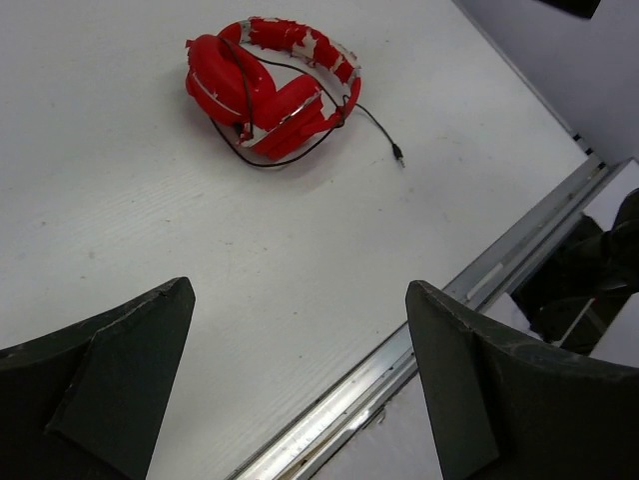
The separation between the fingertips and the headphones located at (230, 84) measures 246 mm.
